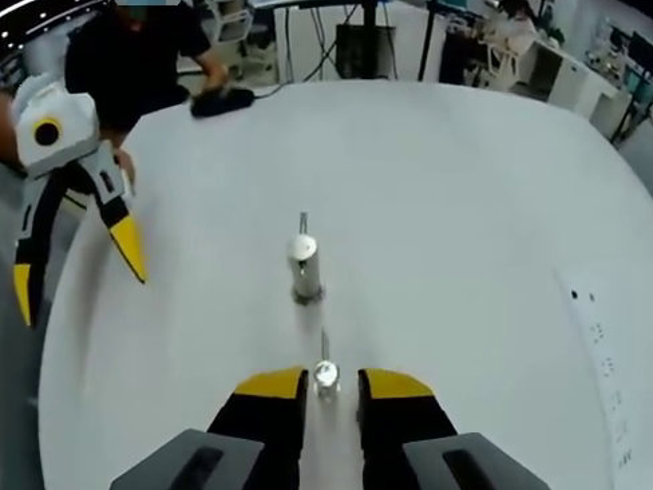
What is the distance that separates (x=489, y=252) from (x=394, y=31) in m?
1.780

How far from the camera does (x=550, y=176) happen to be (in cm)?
33.3

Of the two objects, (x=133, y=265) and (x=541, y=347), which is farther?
(x=541, y=347)

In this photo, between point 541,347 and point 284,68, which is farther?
point 284,68

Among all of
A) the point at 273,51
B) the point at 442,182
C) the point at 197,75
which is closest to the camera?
the point at 442,182

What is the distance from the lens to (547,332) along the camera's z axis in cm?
19.7

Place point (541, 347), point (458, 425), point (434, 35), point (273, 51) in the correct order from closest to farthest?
point (458, 425), point (541, 347), point (434, 35), point (273, 51)

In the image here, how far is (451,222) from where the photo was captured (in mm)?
272

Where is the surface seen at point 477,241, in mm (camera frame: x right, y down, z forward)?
(151, -3, 258)

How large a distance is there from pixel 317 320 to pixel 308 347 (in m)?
0.023

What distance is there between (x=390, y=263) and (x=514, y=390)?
15.9 cm

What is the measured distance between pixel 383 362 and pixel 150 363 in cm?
18.7

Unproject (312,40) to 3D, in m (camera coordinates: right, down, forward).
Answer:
(-0.089, -1.331, 1.507)

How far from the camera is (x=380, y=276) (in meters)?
0.237

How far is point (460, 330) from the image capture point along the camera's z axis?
8.13 inches

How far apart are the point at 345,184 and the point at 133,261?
0.729 ft

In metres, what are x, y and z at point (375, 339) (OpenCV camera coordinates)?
(0.037, 0.071, 0.205)

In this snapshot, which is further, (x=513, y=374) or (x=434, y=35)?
(x=434, y=35)

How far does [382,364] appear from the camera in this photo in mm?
193

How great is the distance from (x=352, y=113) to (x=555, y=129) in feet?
1.567

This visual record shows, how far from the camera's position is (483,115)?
42.4 cm

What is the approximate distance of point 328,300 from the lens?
225 millimetres

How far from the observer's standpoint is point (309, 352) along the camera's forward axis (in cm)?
19.9
